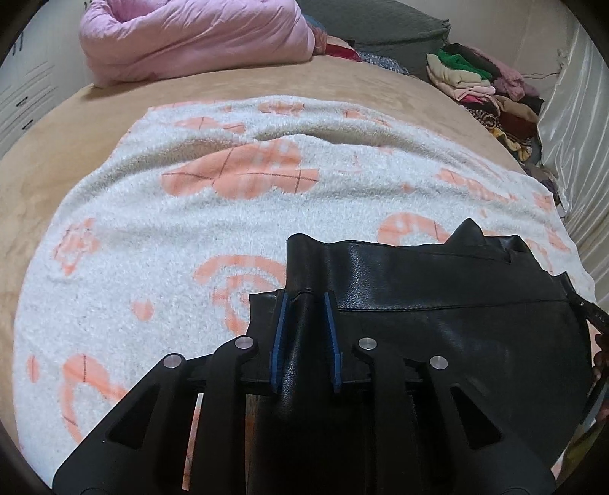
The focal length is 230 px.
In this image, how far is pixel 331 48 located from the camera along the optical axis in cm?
98.9

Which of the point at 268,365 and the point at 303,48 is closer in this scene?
the point at 268,365

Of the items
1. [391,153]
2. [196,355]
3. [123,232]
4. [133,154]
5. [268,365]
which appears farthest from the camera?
[391,153]

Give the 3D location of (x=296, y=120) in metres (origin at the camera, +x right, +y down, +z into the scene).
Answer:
(-0.009, -0.151, 0.261)

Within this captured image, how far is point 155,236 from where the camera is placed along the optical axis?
0.500 feet

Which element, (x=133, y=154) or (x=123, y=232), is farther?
(x=133, y=154)

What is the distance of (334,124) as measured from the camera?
0.27 m

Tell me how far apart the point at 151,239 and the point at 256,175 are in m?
0.11

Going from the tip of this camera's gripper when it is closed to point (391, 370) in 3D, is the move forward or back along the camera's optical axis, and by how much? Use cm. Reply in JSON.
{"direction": "back", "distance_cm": 7.1}

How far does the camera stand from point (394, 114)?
0.44 m

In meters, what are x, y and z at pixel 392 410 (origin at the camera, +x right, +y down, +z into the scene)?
(0.022, 0.042, 0.045)

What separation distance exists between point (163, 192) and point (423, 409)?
0.23 metres

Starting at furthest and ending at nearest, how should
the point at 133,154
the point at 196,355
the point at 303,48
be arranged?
the point at 303,48 > the point at 133,154 > the point at 196,355

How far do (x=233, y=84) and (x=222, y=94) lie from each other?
0.08 metres

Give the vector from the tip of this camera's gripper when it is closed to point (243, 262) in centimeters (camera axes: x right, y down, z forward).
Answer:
(-4.1, -2.2, 2.6)

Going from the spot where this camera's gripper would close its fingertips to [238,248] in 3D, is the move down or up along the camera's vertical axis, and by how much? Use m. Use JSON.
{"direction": "up", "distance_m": 0.031}

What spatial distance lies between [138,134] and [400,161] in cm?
33.6

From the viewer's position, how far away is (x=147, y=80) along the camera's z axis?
0.46 metres

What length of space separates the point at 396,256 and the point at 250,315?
102 mm

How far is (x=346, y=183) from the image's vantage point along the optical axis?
8.67 inches

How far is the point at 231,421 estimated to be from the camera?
0.04 meters

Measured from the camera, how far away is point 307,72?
584mm

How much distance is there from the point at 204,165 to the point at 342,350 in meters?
0.20

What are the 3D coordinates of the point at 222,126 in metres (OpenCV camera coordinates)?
(-0.098, -0.141, 0.246)

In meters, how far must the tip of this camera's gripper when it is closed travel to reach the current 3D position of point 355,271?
0.04

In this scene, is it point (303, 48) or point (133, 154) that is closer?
point (133, 154)

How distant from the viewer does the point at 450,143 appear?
0.38 metres
